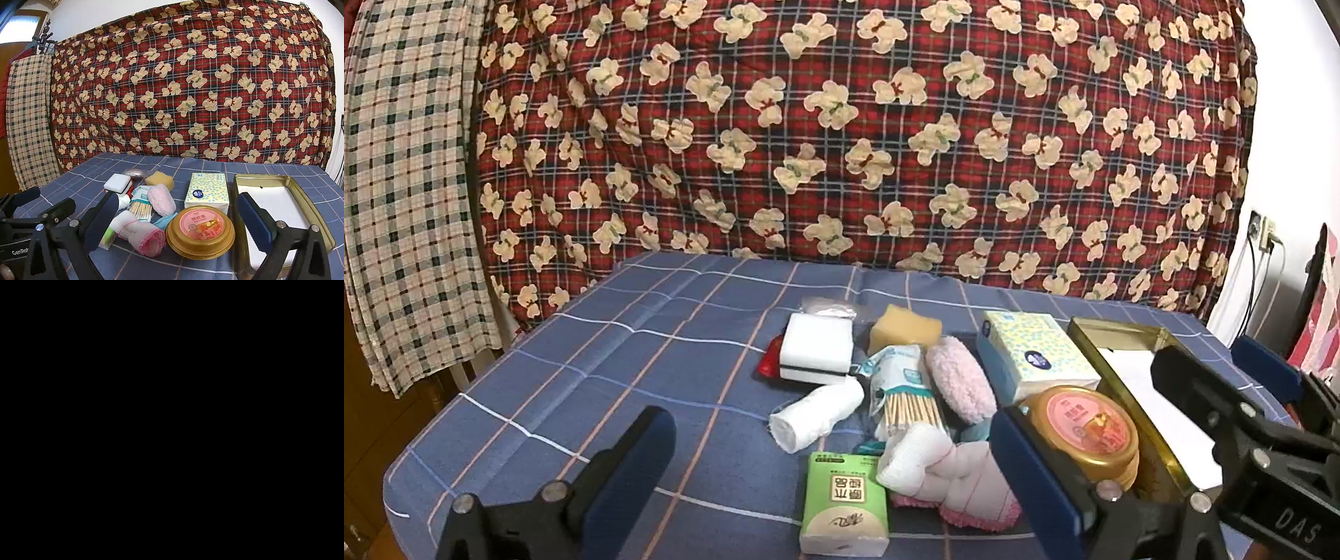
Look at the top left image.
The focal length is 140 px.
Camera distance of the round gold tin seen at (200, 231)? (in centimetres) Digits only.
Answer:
18.4
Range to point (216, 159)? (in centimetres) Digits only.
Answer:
58.3
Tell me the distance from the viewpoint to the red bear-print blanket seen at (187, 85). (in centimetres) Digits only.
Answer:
50.9
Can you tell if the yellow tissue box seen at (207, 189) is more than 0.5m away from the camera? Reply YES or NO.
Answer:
NO
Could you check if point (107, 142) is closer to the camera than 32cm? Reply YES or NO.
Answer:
NO
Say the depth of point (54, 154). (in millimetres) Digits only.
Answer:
768
